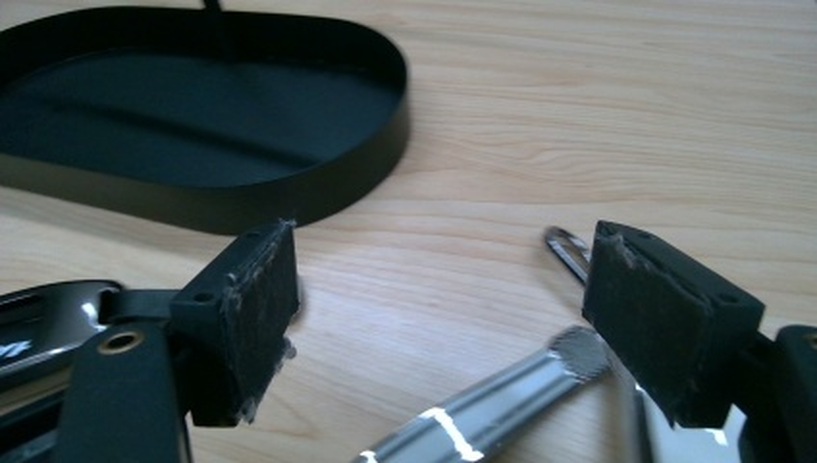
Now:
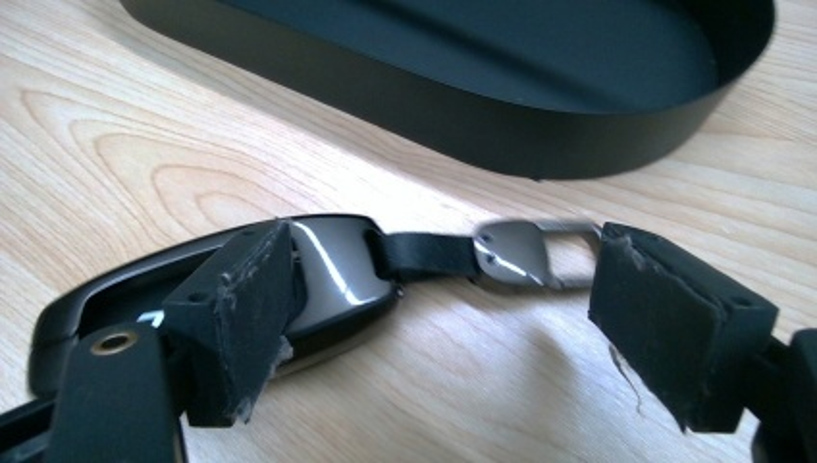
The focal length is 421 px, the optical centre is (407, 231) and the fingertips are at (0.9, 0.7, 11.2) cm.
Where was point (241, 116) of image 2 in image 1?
[38, 234]
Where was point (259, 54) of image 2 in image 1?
[60, 186]
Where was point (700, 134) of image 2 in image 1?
[393, 176]
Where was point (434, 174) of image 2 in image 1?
[185, 247]
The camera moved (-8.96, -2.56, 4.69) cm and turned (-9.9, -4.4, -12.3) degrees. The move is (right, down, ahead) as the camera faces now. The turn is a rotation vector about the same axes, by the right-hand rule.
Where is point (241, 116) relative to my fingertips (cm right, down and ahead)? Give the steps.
In image 1: (38, 234)
Lens distortion: small
Corrected for the turn = (38, 234) rotated by (9.9, 4.4, 12.3) degrees = (97, 90)
Parallax in x = 97 − 241 = -144 px
Pixels from centre = 97 − 407 = -310 px
Depth = (focal length × move right − pixels from centre × move ahead) / parallax = (421 × (-8.96) − (-310) × 4.69) / (-144) = (-3772.16 − (-1453.9)) / (-144) = -2318.26 / (-144) = 16.1 cm
Right of the camera = (x − centre x) × depth / focal length = (241 − 407) × 16.1 / 421 = -6.3 cm
Down from the camera = (y − centre y) × depth / focal length = (116 − 231) × 16.1 / 421 = -4.4 cm
From the fingertips = (right, down, depth) − fingertips = (-6.3, -4.4, 16.1) − (0.9, 0.7, 11.2) = (-7.2, -5.1, 4.9) cm
Between the fingers? no
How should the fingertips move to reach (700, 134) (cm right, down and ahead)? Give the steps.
In image 1: (393, 176)
Lens distortion: small
Corrected for the turn = (393, 176) rotated by (9.9, 4.4, 12.3) degrees = (446, 102)
Parallax in x = 446 − 700 = -254 px
Pixels from centre = 446 − 407 = 39 px
Depth = (focal length × move right − pixels from centre × move ahead) / parallax = (421 × (-8.96) − 39 × 4.69) / (-254) = (-3772.16 − 182.91) / (-254) = -3955.07 / (-254) = 15.6 cm
Right of the camera = (x − centre x) × depth / focal length = (700 − 407) × 15.6 / 421 = 10.9 cm
Down from the camera = (y − centre y) × depth / focal length = (134 − 231) × 15.6 / 421 = -3.6 cm
From the fingertips = (right, down, depth) − fingertips = (10.9, -3.6, 15.6) − (0.9, 0.7, 11.2) = (10.0, -4.3, 4.4) cm
Between the fingers? no
